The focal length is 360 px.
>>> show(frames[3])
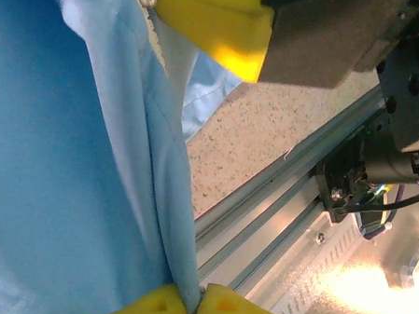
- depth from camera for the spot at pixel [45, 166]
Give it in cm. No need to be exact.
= 17
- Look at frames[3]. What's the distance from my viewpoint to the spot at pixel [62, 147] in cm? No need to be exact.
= 18
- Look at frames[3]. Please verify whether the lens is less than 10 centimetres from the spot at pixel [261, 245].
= No
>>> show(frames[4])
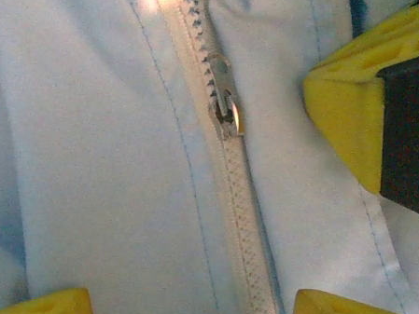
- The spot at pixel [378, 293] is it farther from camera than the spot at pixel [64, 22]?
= Yes
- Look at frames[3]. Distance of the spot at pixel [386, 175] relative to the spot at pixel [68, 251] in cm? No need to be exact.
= 35
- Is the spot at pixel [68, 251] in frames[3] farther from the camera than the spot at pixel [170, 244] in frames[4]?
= Yes
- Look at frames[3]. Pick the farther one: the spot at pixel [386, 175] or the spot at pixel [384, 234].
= spot at pixel [384, 234]
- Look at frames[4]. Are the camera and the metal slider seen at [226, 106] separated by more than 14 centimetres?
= No
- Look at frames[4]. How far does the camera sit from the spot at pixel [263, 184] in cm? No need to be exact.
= 11
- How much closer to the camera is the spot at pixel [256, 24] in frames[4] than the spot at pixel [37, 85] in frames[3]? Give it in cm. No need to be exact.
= 6
